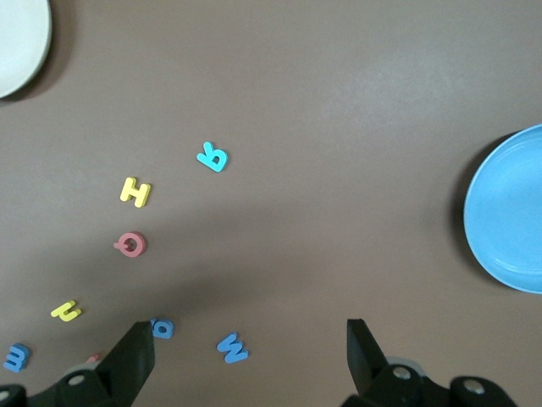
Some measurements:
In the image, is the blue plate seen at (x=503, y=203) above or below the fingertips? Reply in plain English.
The blue plate seen at (x=503, y=203) appears above the fingertips in the image.
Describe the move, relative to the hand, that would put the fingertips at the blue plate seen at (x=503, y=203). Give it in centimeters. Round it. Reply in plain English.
Move 29 centimetres to the right, 4 centimetres up and 23 centimetres forward.
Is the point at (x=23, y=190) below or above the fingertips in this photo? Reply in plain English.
In the photo, the point at (x=23, y=190) is above the fingertips.
